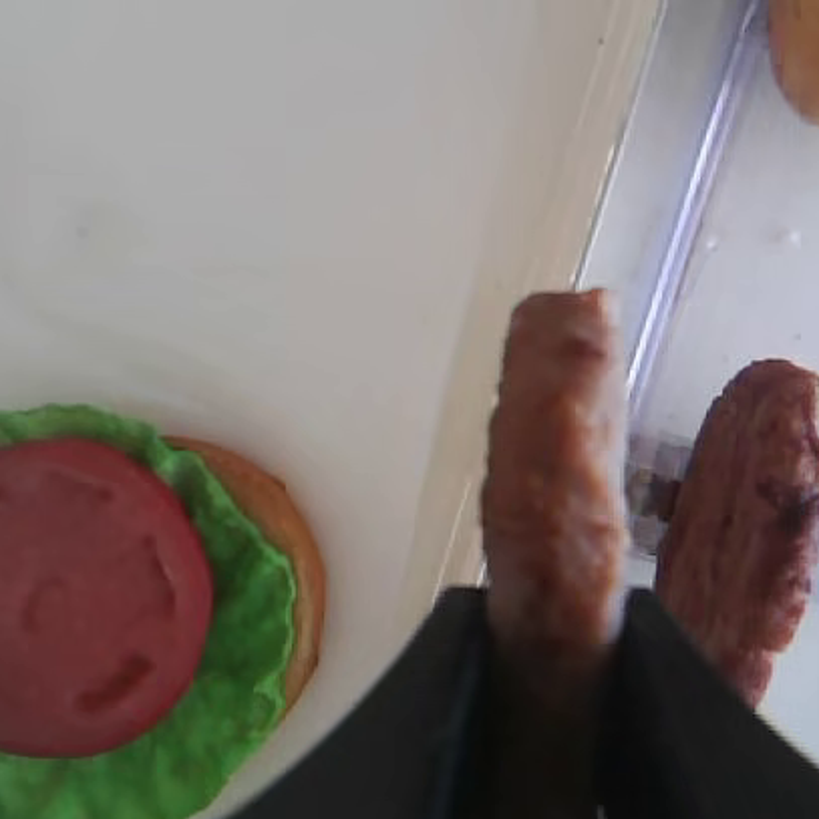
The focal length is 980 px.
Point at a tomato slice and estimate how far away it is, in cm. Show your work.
Location: (57, 578)
Edges: (56, 439), (56, 755)
Apparent size = 755 - 439 = 316 px
Actual size ≈ 8.3 cm
Depth = focal length * actual size / apparent size = 980 * 8.3 / 316 = 25.7 cm
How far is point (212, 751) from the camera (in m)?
0.269
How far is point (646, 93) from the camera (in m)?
0.272
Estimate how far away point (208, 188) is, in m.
0.268
